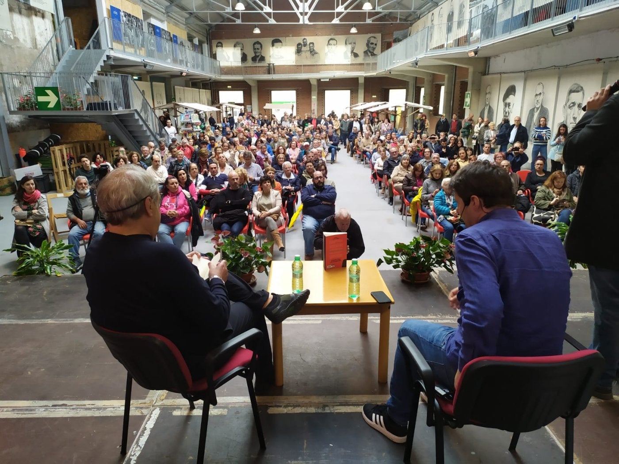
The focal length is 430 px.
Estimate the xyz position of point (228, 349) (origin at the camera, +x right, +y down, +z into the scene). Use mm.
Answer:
(-343, 499, 1817)

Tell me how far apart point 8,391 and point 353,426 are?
203 cm

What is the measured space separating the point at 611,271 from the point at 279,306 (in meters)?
1.73

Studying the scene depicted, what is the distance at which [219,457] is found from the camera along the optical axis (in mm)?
2025

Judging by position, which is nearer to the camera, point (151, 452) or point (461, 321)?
point (461, 321)

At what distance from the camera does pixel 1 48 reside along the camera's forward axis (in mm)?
9695

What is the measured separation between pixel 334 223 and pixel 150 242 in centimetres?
289

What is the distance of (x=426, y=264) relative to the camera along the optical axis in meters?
3.93

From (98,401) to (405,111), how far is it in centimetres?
2391

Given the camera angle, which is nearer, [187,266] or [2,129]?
[187,266]

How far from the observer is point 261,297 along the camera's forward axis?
2.38 metres

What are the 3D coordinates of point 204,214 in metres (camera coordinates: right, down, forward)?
(-1.68, -0.29, 6.82)

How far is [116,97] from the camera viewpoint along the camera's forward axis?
1102 cm

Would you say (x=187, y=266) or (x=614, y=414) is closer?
(x=187, y=266)

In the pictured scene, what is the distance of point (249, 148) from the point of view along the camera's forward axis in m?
10.3

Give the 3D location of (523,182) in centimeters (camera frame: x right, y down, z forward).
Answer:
(365, -84, 729)

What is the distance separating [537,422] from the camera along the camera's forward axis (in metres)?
1.53

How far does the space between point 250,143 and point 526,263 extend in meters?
13.8

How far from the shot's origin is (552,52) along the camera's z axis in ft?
36.8

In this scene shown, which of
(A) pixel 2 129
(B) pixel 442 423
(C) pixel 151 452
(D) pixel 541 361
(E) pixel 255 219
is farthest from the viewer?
(A) pixel 2 129

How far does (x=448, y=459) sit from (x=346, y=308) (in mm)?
920

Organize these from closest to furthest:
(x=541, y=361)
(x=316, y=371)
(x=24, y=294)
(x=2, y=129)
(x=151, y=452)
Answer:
(x=541, y=361) → (x=151, y=452) → (x=316, y=371) → (x=24, y=294) → (x=2, y=129)

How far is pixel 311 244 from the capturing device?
5.48 meters
